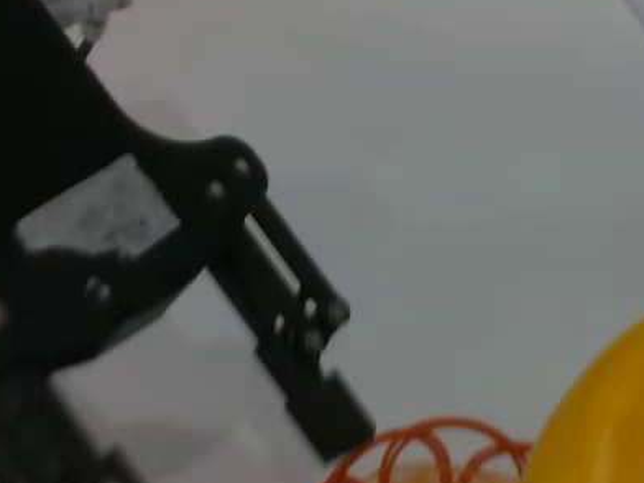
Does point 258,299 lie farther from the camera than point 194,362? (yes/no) no
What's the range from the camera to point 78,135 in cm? 20.3 cm
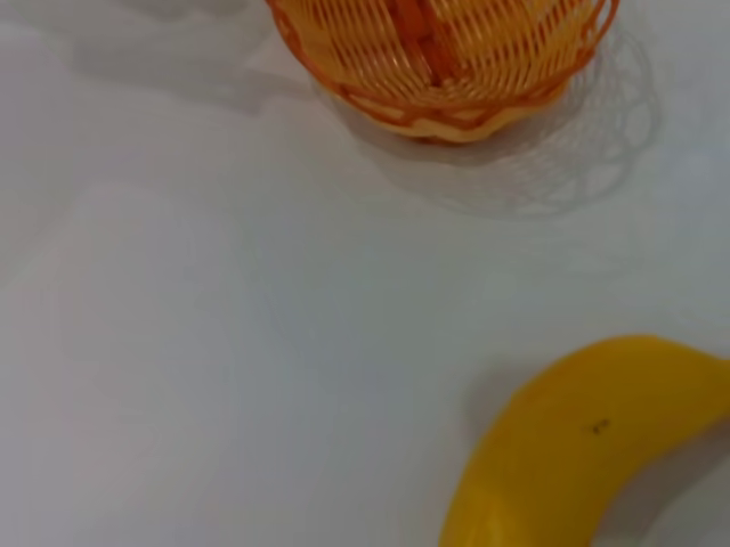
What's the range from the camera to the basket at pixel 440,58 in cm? 27.4 cm
